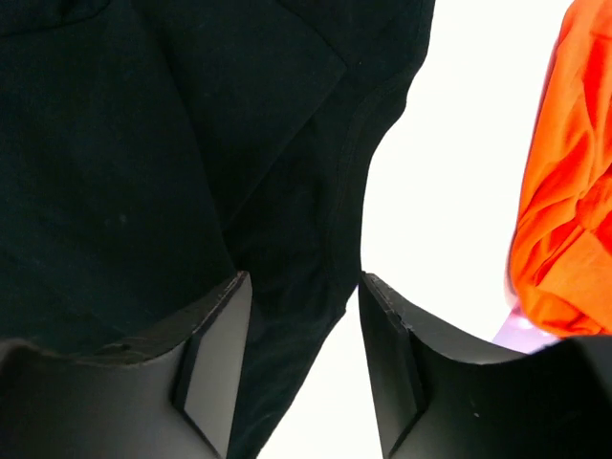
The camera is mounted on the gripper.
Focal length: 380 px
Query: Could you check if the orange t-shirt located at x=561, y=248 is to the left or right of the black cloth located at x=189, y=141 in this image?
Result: right
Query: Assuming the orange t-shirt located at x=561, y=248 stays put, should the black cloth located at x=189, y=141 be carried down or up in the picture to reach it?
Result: down
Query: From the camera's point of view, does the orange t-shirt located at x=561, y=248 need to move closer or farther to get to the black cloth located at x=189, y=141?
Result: closer
